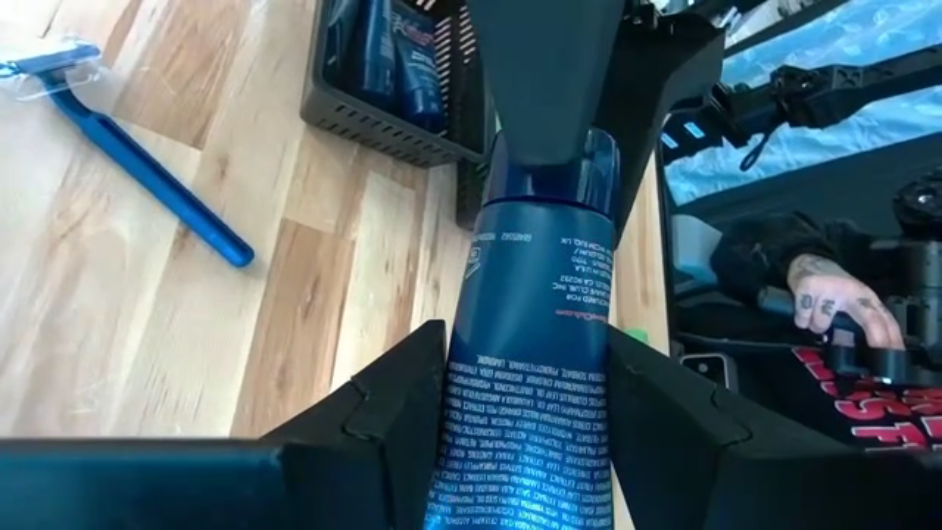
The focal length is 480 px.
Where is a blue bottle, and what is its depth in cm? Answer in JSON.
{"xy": [521, 468], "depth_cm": 8.4}
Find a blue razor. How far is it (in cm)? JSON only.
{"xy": [47, 66], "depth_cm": 18.9}
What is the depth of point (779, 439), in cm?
5.8
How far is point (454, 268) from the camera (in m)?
0.325
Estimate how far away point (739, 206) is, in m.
2.230
